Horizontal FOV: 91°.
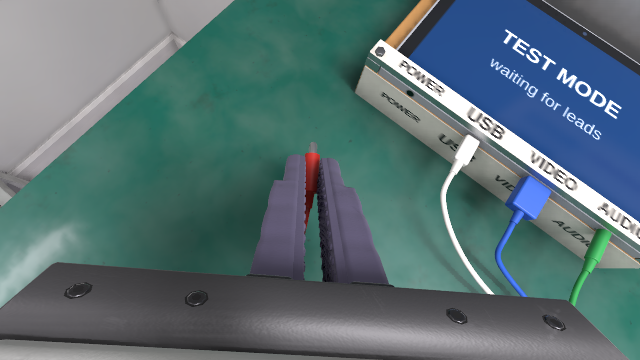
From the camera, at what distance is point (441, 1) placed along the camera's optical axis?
0.277m

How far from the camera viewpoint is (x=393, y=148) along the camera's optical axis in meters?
0.297

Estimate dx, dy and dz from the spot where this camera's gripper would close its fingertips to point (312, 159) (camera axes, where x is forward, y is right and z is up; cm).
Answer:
(0.0, 0.1, 0.9)

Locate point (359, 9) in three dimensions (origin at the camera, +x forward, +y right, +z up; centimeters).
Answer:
(33.4, 4.2, 17.9)

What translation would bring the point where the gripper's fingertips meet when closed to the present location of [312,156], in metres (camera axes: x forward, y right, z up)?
(0.001, 0.001, 0.011)

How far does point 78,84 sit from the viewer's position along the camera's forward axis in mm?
932

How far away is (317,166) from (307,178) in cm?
1.1

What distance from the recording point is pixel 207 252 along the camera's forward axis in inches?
10.10

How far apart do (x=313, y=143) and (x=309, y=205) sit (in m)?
0.042

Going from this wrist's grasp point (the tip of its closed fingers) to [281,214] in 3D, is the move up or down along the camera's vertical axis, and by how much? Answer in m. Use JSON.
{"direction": "down", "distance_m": 0.018}

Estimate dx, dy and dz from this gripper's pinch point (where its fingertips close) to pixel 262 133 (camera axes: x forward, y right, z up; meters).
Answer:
(0.080, -0.046, 0.038)

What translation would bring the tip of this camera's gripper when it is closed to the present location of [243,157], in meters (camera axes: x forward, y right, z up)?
(0.072, -0.062, 0.016)

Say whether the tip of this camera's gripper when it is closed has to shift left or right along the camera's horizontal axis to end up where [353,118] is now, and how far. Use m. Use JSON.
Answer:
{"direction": "right", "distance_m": 0.037}

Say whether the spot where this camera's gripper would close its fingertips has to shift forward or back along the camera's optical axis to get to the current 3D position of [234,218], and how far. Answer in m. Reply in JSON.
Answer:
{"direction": "forward", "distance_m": 0.058}

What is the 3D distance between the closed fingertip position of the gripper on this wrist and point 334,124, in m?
0.103

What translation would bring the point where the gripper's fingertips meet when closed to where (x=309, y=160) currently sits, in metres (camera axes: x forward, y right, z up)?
(0.000, -0.001, 0.009)

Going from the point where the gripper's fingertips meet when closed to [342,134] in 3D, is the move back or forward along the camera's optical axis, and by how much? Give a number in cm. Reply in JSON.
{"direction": "forward", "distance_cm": 8.7}

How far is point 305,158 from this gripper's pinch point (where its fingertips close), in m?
0.011

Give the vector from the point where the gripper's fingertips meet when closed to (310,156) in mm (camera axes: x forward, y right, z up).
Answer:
(1, 0, 11)
